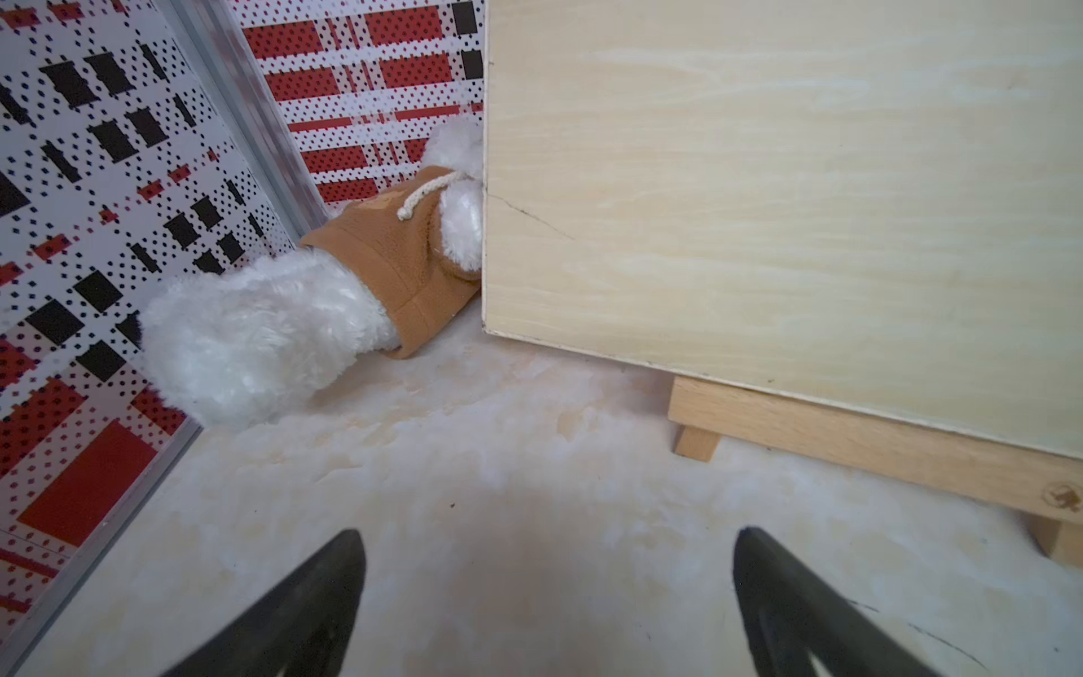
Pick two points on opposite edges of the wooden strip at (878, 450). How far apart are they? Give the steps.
True size ≈ 2.0 cm
Edges: (874, 471), (886, 419)
Size in the image = √((886 - 874)² + (471 - 419)²) = 53 px
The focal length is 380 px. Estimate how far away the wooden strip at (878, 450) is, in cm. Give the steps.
Distance from the camera = focal length × true size / size in the image = 380 × 2.0 / 53 = 14.3 cm
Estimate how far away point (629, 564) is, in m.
0.177
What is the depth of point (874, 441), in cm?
15.0
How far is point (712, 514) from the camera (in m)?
0.189
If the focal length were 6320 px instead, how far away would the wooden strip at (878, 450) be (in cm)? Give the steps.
Distance from the camera = focal length × true size / size in the image = 6320 × 2.0 / 53 = 238.5 cm
